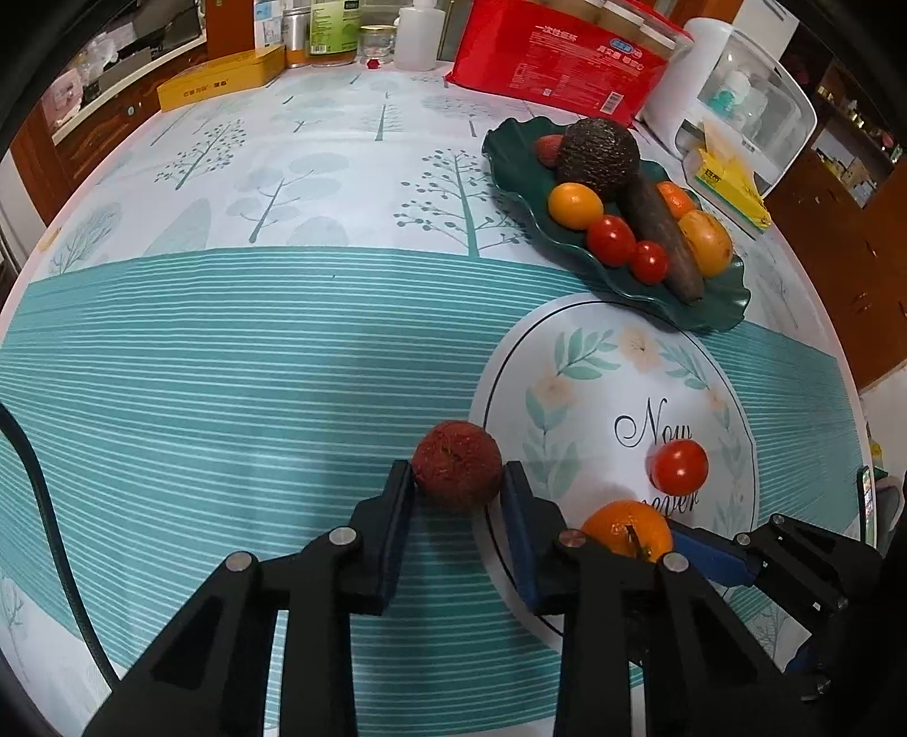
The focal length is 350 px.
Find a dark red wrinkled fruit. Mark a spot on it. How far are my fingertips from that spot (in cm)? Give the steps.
Where the fingertips would meet: pixel (450, 475), depth ~ 13.1 cm
Dark red wrinkled fruit: pixel (458, 464), depth ~ 10.6 cm
Ahead = object depth - fingertip depth = 10.6 - 13.1 = -2.5 cm
Right of the fingertips ~ 0.2 cm
Down from the fingertips ~ -1.0 cm
Distance = sqrt(ahead**2 + right**2 + down**2) = sqrt((-2.5)**2 + 0.2**2 + (-1.0)**2) = 2.7 cm
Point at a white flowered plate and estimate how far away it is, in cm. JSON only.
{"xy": [590, 382], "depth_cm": 16.0}
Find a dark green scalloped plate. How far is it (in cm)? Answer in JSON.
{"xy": [508, 147], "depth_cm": 21.4}
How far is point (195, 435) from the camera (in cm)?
11.6
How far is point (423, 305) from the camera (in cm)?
16.0
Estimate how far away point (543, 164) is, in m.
0.230
